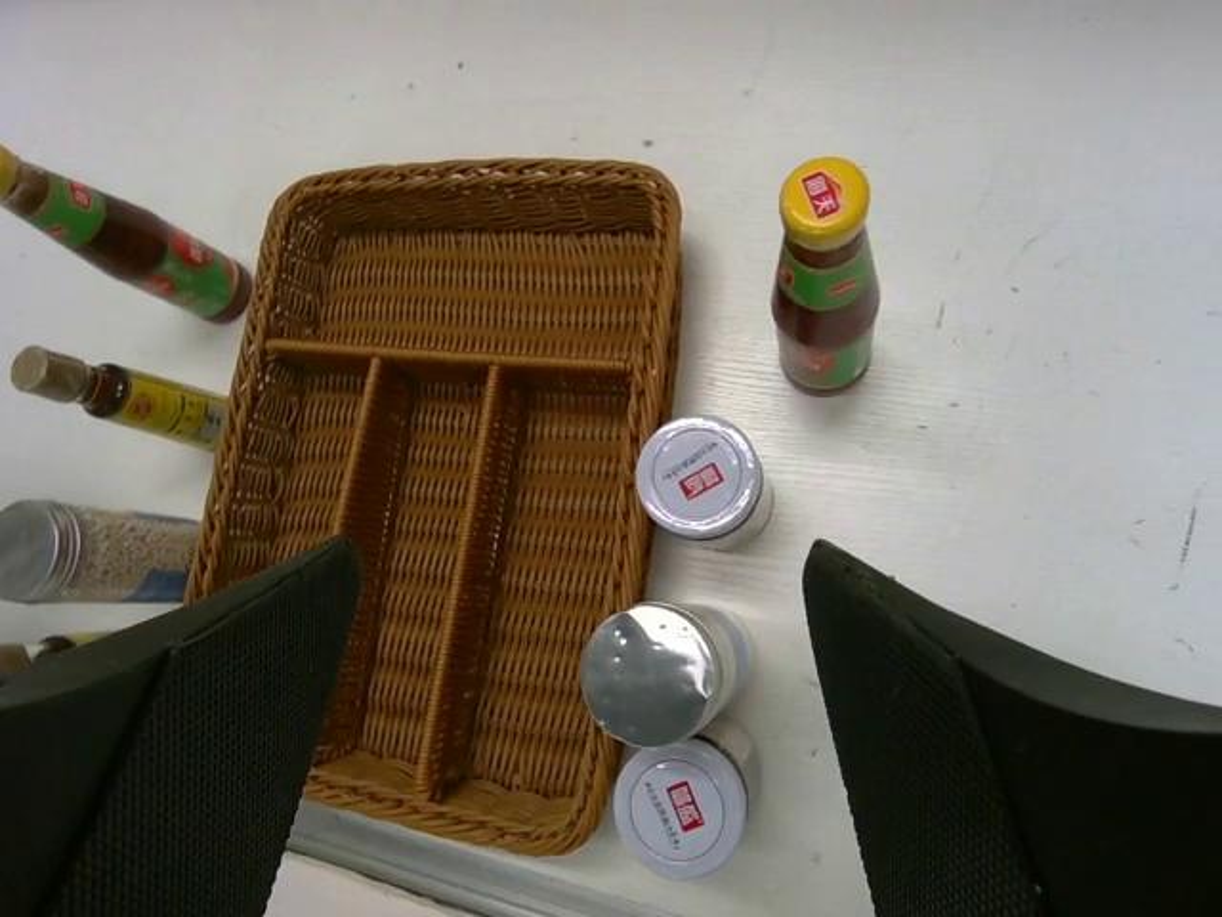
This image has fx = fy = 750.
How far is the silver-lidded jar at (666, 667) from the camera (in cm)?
30.0
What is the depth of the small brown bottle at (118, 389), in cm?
48.5
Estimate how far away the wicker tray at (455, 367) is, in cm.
45.2
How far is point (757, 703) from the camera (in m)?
0.430
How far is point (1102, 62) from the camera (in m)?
0.443
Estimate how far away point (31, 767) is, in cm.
6.6
